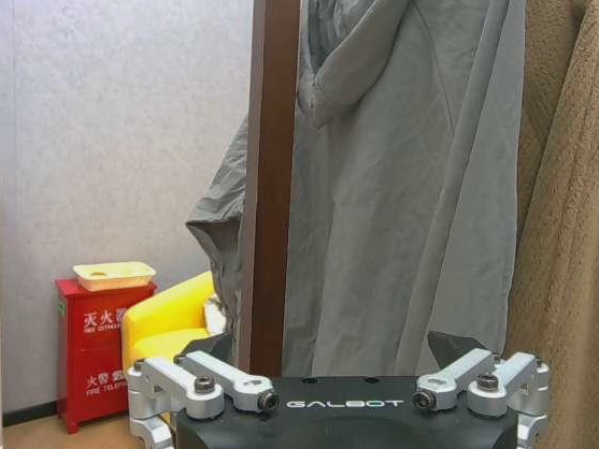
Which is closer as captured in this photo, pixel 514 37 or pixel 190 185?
pixel 514 37

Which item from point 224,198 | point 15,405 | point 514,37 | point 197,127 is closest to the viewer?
point 514,37

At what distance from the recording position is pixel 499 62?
25.5 cm

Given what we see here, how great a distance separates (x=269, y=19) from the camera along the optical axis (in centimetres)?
39.0

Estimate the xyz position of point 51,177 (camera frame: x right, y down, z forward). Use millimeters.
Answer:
(-1014, -190, 1756)

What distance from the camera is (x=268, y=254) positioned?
392 millimetres

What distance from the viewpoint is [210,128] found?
215.1cm

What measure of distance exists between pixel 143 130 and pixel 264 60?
1.726m

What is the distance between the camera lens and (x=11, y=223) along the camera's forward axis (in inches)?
64.68

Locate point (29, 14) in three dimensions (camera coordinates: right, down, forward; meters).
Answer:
(-1.024, -0.798, 1.659)

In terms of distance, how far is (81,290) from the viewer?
1609 mm

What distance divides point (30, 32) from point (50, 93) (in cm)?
22.4

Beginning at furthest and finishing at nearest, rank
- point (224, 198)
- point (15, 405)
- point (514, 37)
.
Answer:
point (15, 405) > point (224, 198) > point (514, 37)

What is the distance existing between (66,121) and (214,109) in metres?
0.675

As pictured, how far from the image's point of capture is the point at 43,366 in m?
1.589

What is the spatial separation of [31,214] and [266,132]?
169.0 centimetres

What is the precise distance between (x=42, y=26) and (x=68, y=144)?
44.9 cm

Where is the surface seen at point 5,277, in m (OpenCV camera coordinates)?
(-1.066, 0.194, 1.547)

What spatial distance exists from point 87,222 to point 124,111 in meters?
0.514

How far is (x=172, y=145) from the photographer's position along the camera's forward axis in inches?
80.41

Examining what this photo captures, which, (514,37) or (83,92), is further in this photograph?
(83,92)

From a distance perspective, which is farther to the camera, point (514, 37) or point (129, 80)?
point (129, 80)

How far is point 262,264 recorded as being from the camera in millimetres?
392
